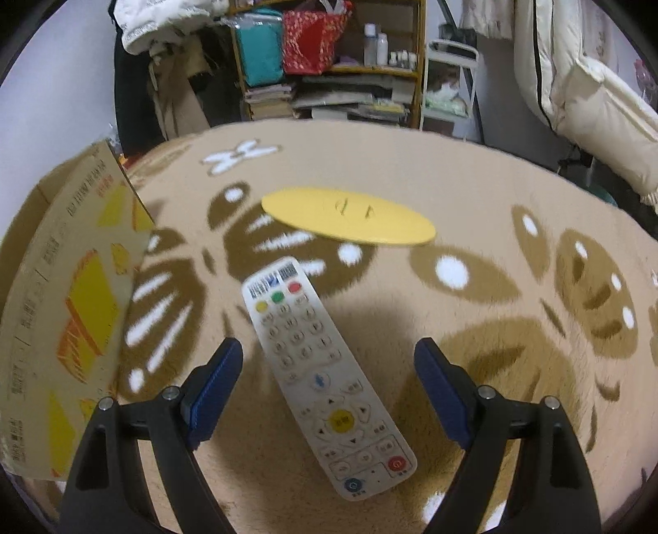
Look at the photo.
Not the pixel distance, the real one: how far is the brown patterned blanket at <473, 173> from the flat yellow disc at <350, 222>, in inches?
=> I get 7.1 in.
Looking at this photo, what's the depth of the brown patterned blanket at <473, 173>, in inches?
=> Roughly 9.6 in from the viewpoint.
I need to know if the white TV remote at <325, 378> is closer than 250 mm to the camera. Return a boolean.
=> true
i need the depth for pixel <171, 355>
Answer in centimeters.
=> Pixel <171, 355> sits about 14.0 cm away.
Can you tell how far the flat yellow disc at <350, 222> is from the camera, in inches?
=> Approximately 7.3 in.
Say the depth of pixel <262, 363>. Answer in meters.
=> 0.138 m from the camera.
